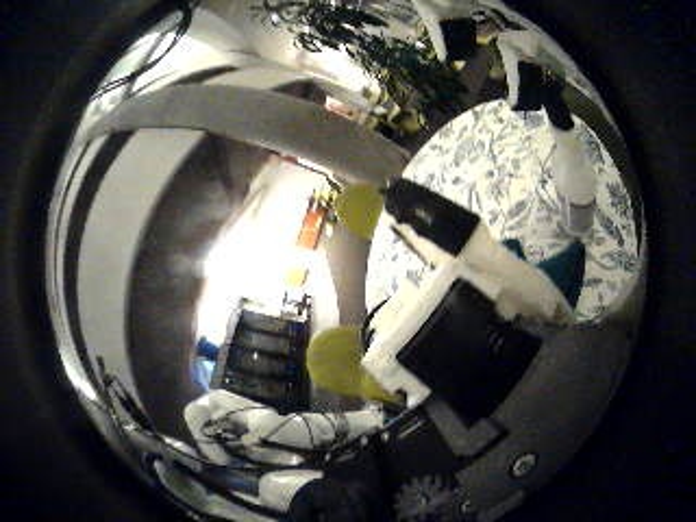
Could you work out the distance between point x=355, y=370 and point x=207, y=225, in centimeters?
257.5 cm.
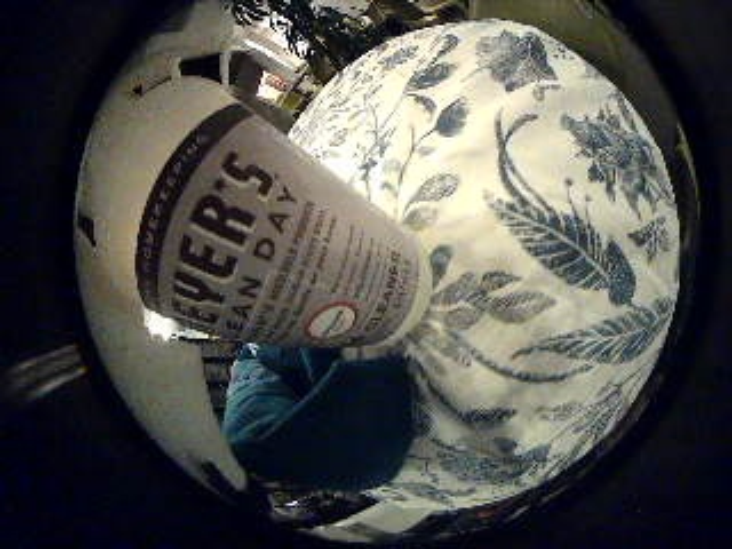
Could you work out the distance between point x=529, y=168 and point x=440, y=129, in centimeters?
7.6 cm.
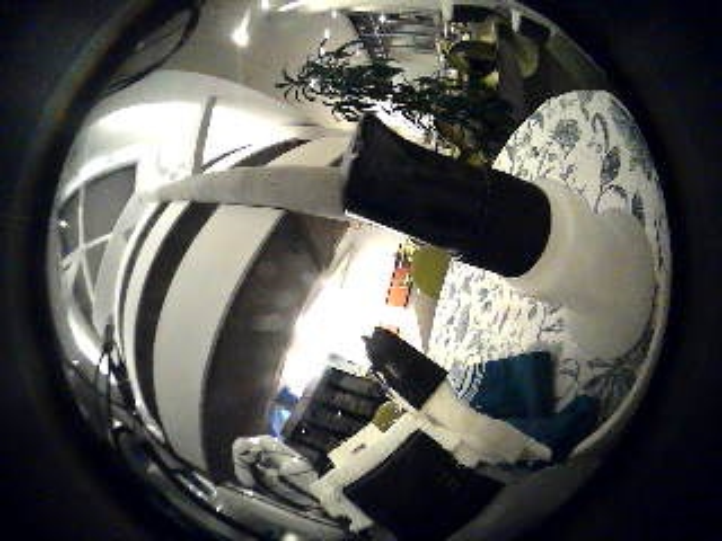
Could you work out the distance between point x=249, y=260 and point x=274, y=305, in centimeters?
86.5 cm.
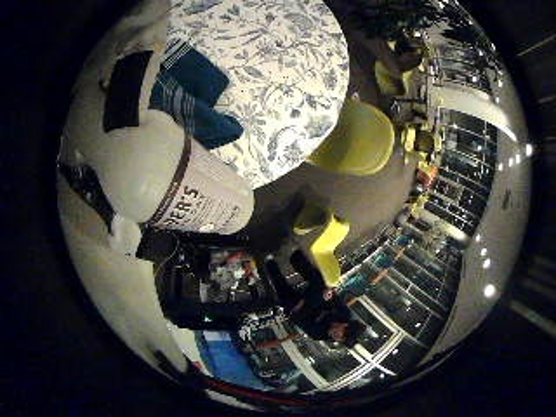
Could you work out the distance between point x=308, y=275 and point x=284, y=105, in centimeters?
153.2 cm.
